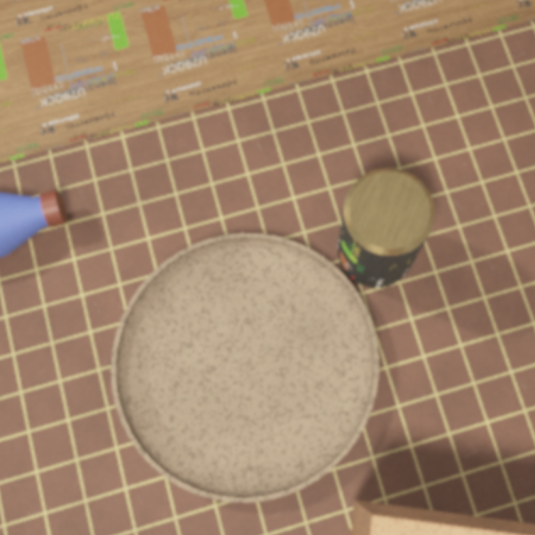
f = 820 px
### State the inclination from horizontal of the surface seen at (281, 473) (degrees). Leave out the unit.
26

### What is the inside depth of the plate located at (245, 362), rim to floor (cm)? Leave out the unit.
1.8

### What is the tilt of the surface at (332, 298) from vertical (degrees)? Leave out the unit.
66

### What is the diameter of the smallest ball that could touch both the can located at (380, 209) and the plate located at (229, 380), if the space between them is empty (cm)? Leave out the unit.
0.5

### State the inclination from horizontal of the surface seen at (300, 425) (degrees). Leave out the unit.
0

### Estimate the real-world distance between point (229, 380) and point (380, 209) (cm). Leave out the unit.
19.9

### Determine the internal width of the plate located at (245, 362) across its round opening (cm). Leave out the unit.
20.8

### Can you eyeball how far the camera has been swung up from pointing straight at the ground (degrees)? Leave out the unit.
13

